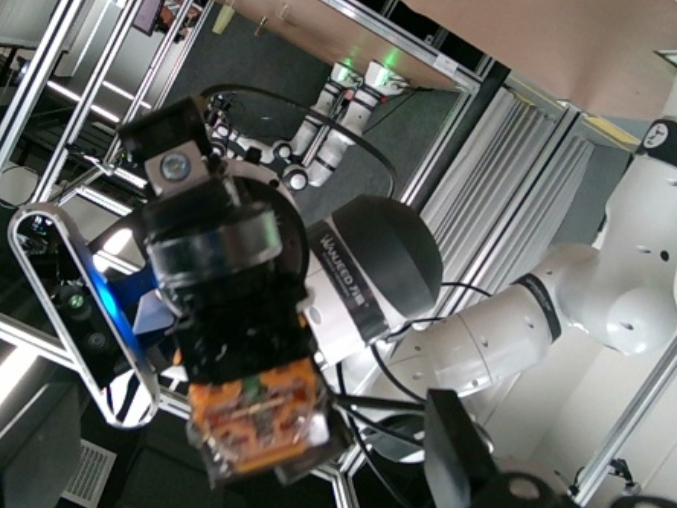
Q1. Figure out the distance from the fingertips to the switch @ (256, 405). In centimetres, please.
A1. The straight-line distance between the gripper tips and the switch @ (256, 405) is 0.8 cm.

